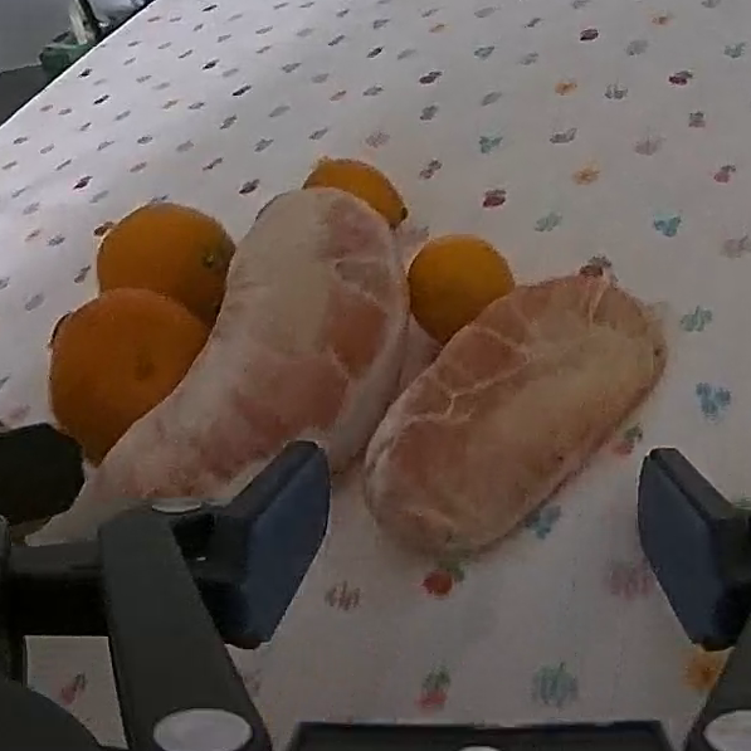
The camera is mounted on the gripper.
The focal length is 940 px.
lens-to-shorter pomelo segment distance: 17.8 centimeters
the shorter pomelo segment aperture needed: 3.5 centimeters
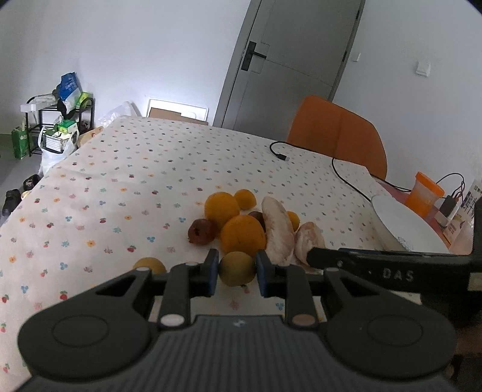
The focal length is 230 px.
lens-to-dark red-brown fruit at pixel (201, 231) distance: 19.2 centimeters
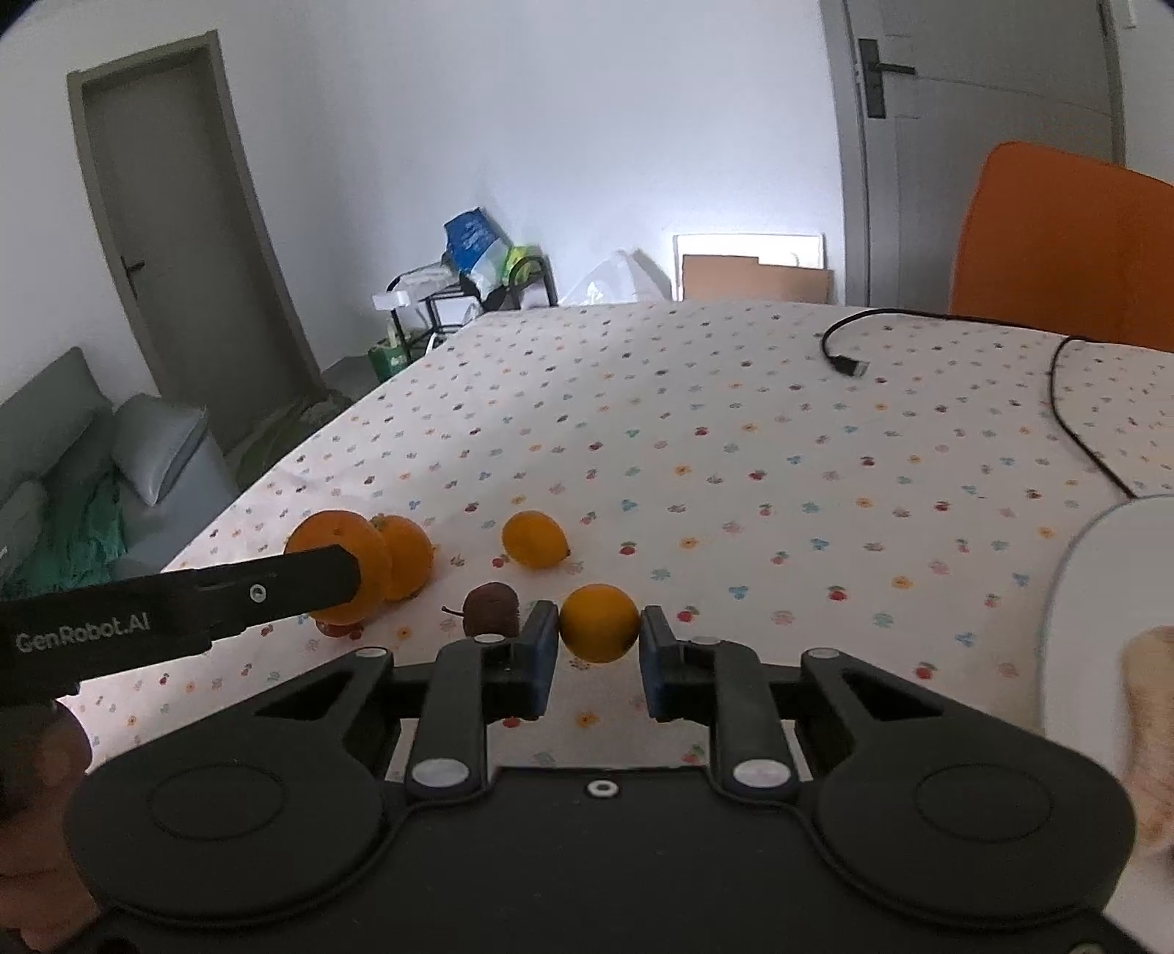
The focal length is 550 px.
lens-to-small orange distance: 12.7 centimeters
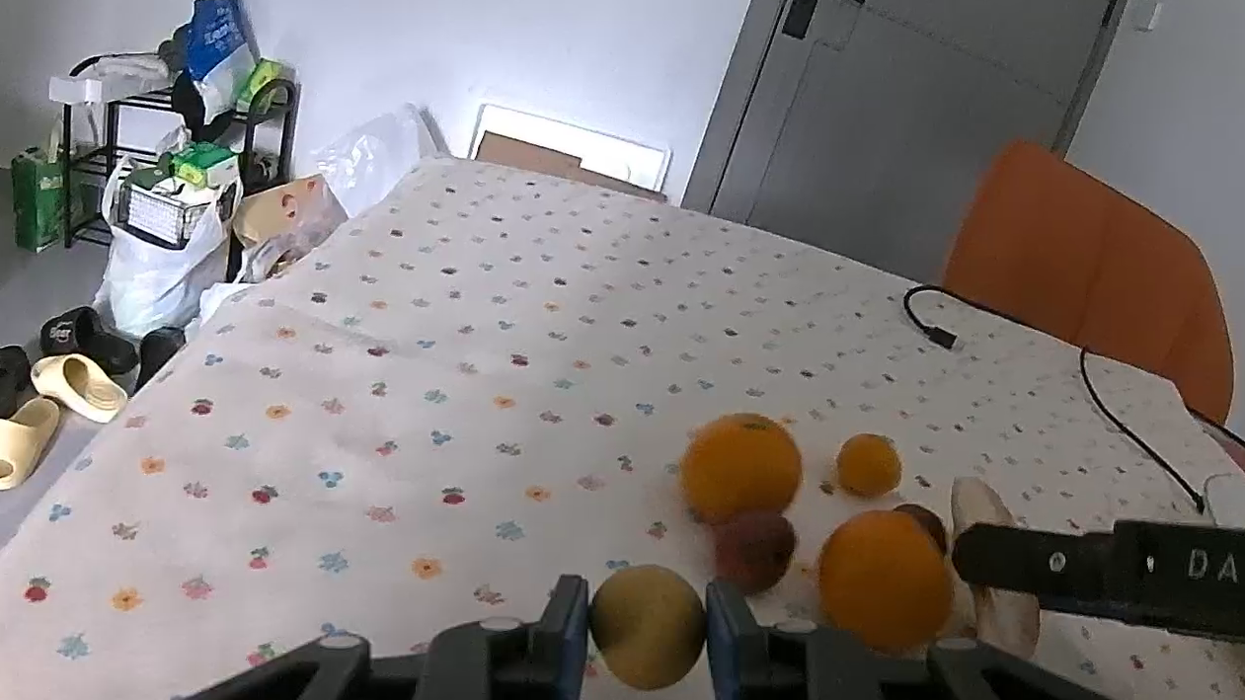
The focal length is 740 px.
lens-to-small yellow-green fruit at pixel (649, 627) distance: 13.1 centimeters
